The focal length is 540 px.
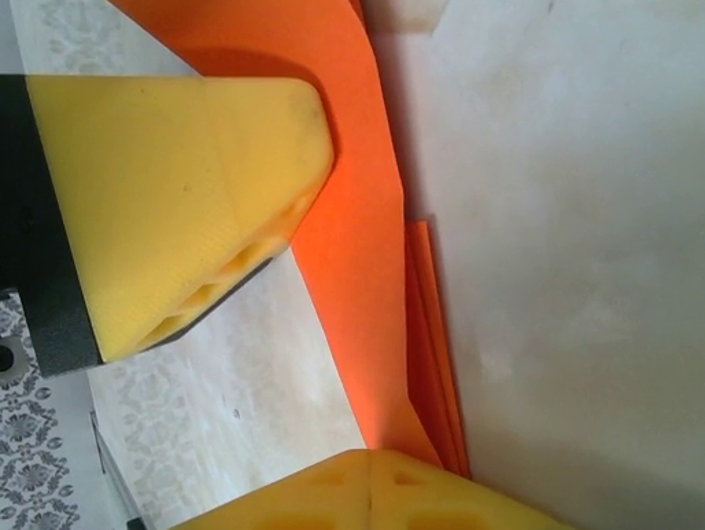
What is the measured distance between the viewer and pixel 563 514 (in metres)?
0.068

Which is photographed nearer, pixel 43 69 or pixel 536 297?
pixel 536 297

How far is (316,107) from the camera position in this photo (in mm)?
84

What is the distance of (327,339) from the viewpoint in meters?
0.104

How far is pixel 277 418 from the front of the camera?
141mm

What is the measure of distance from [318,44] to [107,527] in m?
0.691

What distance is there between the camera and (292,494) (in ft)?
0.240

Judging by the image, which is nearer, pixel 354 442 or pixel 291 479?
pixel 291 479

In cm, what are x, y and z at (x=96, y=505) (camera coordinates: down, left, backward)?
(27.3, 29.0, -61.1)

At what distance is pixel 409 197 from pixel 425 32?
23mm

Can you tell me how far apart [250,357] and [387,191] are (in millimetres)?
85

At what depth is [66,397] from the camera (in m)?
0.580

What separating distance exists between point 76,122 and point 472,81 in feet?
0.196

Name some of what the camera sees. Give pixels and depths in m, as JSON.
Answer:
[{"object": "sheet", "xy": [262, 8], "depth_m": 0.089}]

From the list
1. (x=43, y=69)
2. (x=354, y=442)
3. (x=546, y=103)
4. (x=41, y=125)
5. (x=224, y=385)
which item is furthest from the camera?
(x=43, y=69)

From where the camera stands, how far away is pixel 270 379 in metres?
0.141

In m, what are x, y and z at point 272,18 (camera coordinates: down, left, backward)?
(-0.040, 0.013, -0.089)

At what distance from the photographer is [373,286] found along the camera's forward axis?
0.288ft
